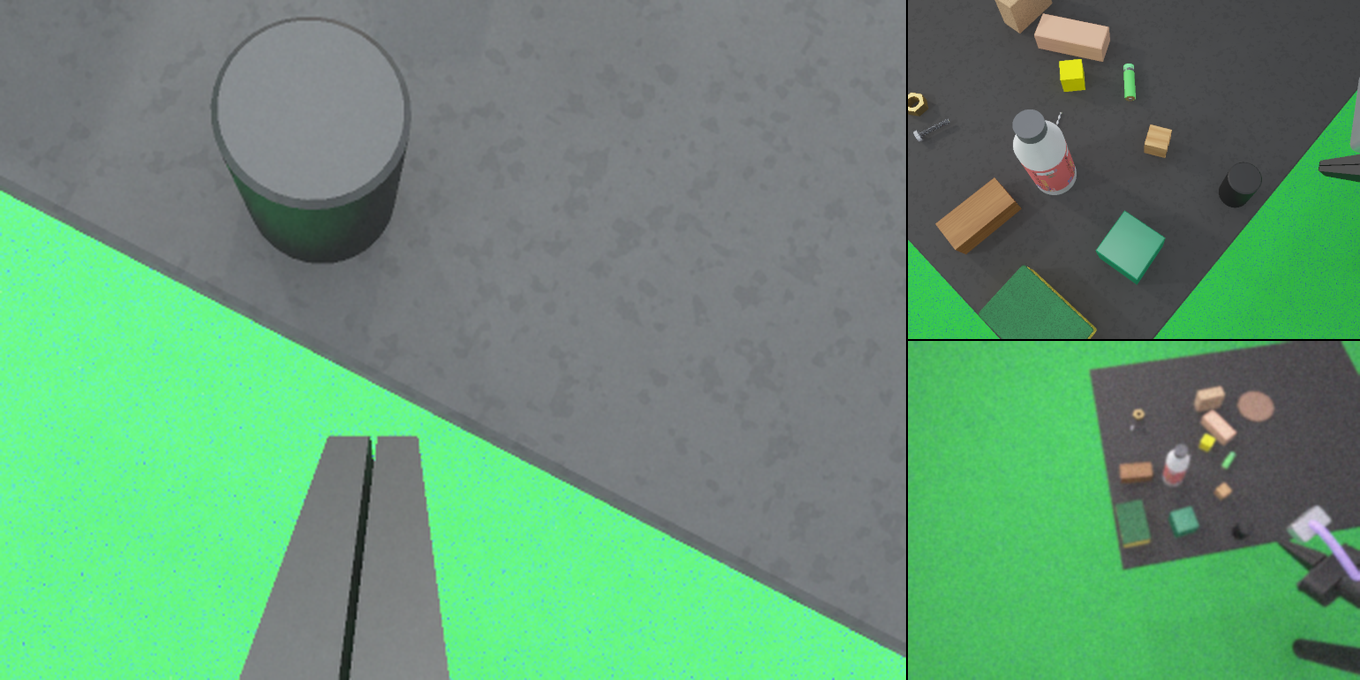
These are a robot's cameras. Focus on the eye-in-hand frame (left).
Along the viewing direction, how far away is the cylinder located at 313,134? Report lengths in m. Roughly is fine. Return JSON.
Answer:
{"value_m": 0.16}
